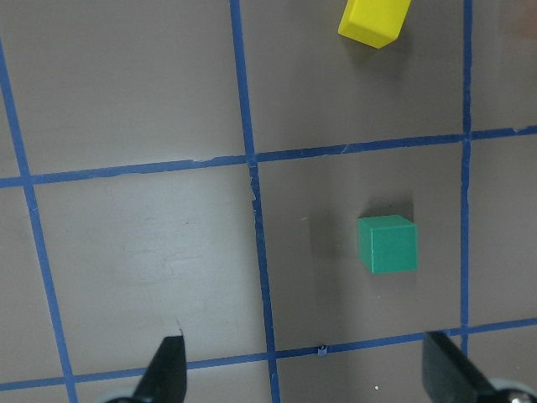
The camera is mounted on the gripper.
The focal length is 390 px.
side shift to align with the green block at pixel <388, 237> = right by 106 millimeters
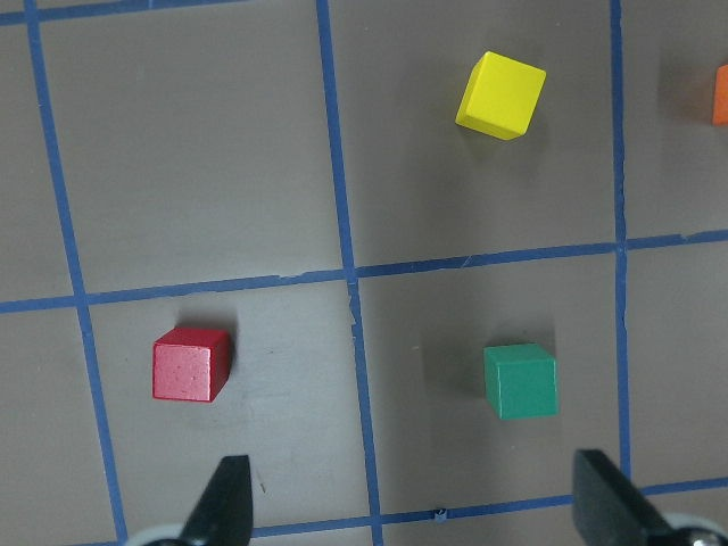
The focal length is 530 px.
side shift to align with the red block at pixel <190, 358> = left by 155 millimeters
